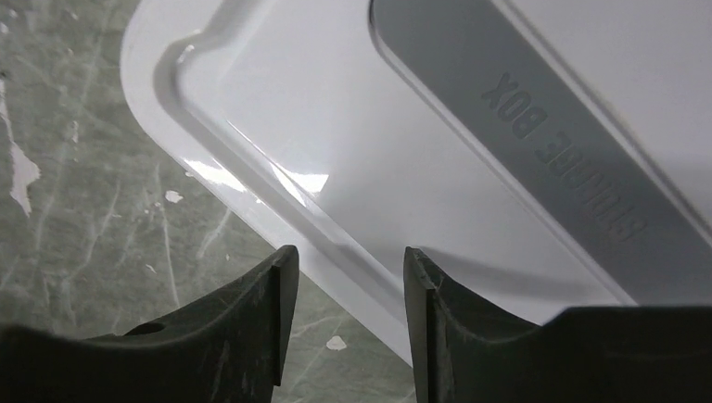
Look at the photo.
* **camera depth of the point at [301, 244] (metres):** 0.173
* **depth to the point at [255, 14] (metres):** 0.138
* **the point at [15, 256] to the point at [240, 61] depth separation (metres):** 0.079
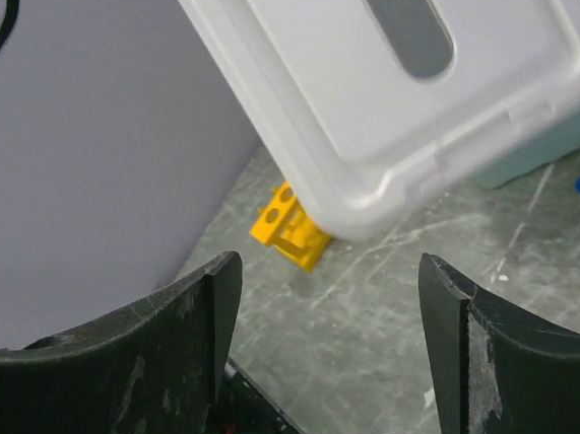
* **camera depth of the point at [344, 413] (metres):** 0.478
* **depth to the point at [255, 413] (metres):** 0.544
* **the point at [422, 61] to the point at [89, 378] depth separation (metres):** 0.183
